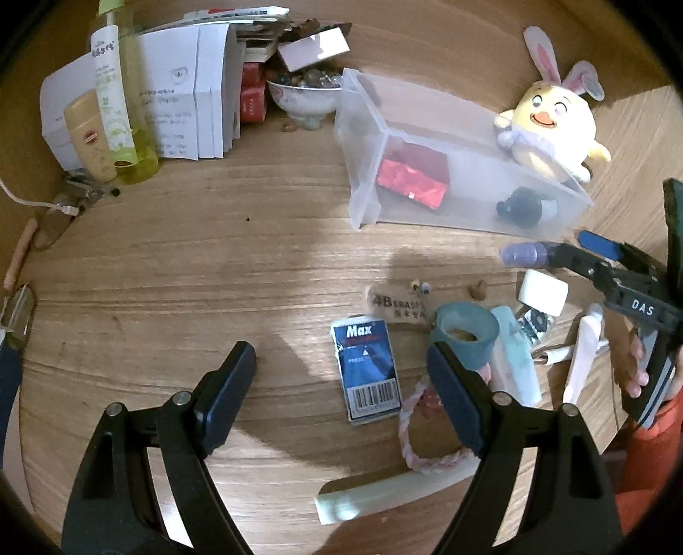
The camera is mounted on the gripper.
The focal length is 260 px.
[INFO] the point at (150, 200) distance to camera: 0.172 metres
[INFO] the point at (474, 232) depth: 0.209 metres
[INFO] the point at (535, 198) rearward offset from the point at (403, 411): 0.060 metres
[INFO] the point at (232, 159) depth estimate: 0.214 metres
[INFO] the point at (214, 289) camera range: 0.141 metres
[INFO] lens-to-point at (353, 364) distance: 0.118 metres
